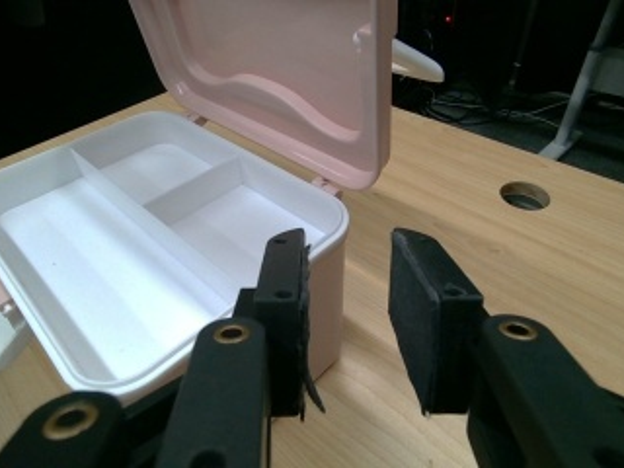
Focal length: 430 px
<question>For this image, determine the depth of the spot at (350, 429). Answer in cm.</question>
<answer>Depth: 27.6 centimetres.</answer>
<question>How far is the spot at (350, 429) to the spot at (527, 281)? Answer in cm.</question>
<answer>They're about 20.1 centimetres apart.</answer>
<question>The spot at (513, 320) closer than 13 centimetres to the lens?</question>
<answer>Yes.</answer>
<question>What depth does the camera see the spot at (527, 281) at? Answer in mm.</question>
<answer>Approximately 361 millimetres.</answer>
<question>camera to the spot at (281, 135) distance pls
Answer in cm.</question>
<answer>29.0 centimetres or so.</answer>
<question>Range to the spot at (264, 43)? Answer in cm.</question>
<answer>Roughly 26.3 centimetres from the viewpoint.</answer>
